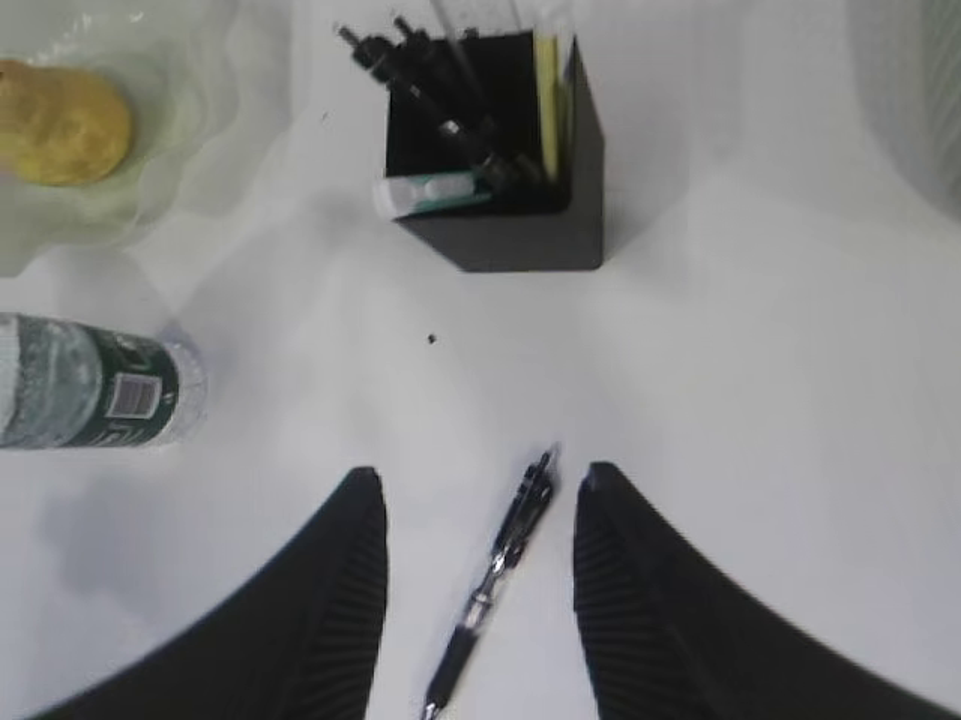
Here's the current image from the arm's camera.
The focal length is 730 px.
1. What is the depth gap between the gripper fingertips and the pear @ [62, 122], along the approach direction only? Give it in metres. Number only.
0.314
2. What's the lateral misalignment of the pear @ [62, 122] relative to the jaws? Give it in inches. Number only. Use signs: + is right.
-8.5
